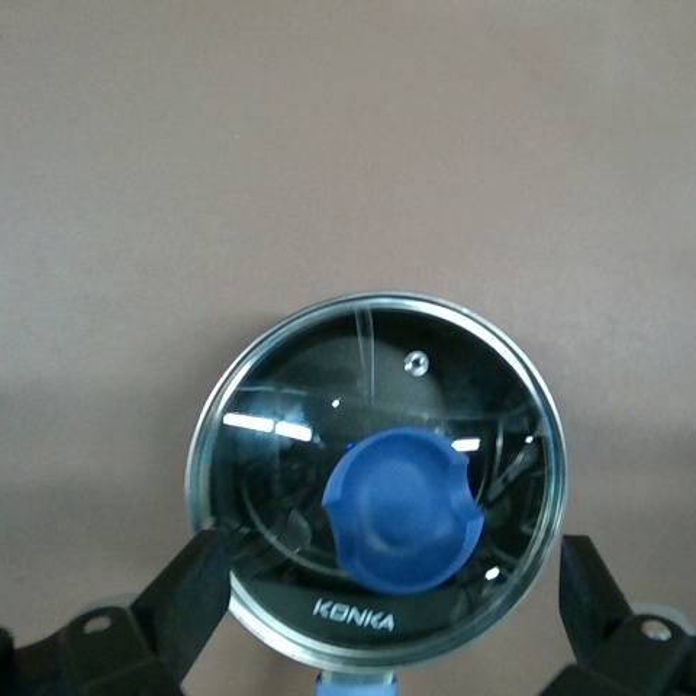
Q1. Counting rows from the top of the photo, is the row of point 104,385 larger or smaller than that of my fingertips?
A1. Smaller.

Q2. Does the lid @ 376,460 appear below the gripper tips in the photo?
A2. No.

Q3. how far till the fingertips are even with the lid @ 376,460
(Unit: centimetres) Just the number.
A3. 4.5

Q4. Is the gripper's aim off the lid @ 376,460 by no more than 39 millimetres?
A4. Yes.

